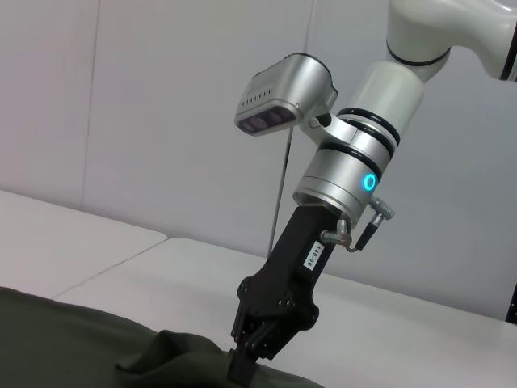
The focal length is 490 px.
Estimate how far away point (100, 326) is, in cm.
52.5
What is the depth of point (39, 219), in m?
0.87
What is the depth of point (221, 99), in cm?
83.0
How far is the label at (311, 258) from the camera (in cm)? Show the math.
True size ≈ 2.2 cm
Edges: (307, 267), (319, 243)
Apparent size = √((319 - 307)² + (267 - 243)²) = 27 px
Distance = focal length · true size / apparent size = 490 · 2.2 / 27 = 39.9 cm
